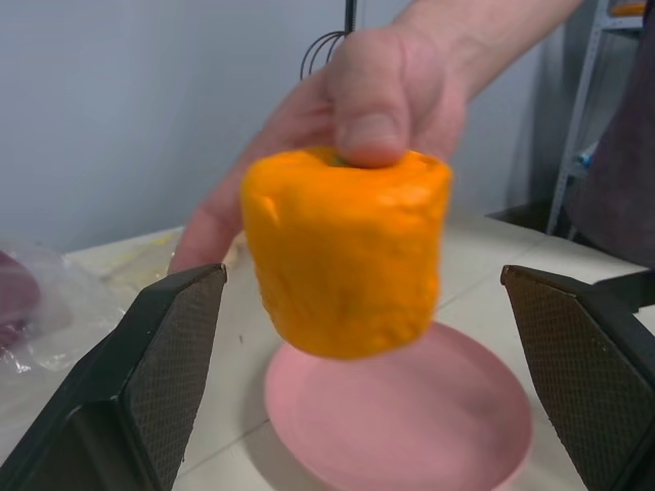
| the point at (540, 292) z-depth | 8.8 cm |
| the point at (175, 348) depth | 7.2 cm |
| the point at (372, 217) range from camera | 8.4 cm |
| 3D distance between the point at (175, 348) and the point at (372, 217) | 4.5 cm |
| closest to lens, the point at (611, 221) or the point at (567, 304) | The point at (567, 304) |
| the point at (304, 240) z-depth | 8.9 cm |
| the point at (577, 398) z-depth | 7.4 cm |
